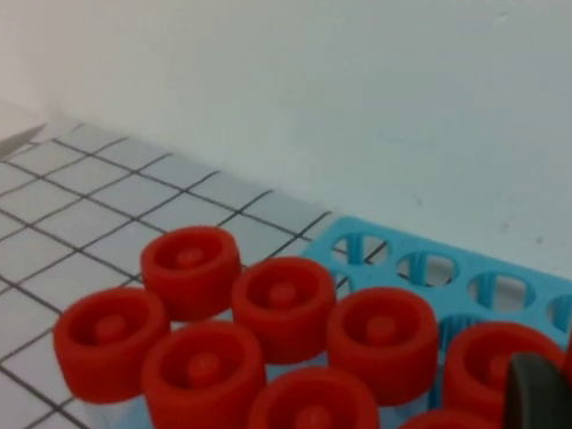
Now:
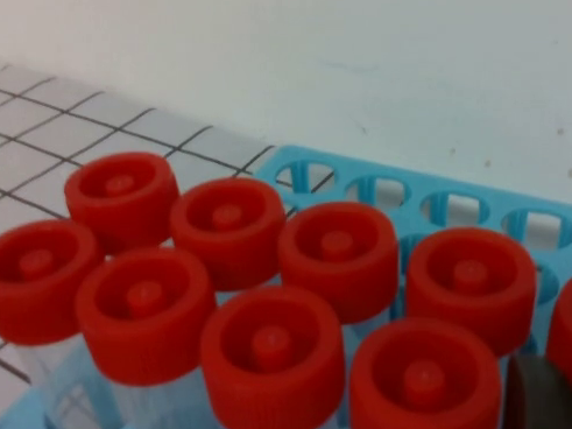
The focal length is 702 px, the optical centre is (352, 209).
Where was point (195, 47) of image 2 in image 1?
[261, 118]
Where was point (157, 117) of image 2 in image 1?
[222, 179]
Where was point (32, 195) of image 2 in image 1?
[101, 252]
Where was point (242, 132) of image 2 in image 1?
[301, 197]
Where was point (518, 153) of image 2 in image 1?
[571, 232]
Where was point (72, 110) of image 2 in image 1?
[142, 170]
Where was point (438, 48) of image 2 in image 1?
[494, 130]
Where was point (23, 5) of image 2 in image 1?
[102, 72]
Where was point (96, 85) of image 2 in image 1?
[164, 147]
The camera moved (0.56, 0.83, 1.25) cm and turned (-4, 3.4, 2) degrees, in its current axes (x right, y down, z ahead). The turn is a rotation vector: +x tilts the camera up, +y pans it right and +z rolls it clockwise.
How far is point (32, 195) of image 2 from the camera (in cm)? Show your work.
In image 1: (101, 252)
Lens distortion: small
With the camera's turn undone = (101, 252) rotated by (4, -3.4, -2) degrees = (54, 213)
Disparity in x = 54 - 32 = 22 px
Pixels from centre = 54 - 352 = -298 px
Depth = (focal length * move right - pixels from centre * move ahead) / disparity = (702 * 0.56 - (-298) * 1.25) / 22 = (393.12 - (-372.5)) / 22 = 765.62 / 22 = 34.8 cm
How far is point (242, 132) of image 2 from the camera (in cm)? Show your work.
In image 1: (301, 197)
Lens distortion: small
With the camera's turn undone = (301, 197) rotated by (4, -3.4, -2) degrees = (257, 150)
Disparity in y = 150 - 132 = 18 px
Pixels from centre = 150 - 209 = -59 px
Depth = (focal length * move down - pixels from centre * move ahead) / disparity = (702 * 0.83 - (-59) * 1.25) / 18 = (582.66 - (-73.75)) / 18 = 656.41 / 18 = 36.5 cm
